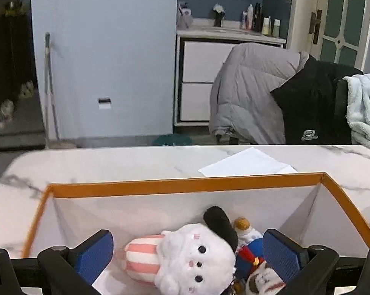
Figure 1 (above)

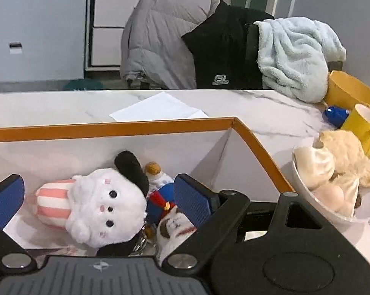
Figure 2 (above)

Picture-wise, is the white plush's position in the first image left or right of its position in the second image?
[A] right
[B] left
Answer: A
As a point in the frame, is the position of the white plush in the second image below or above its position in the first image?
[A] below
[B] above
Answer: B
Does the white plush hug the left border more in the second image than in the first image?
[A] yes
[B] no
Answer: A
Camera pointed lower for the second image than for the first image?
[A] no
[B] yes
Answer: B
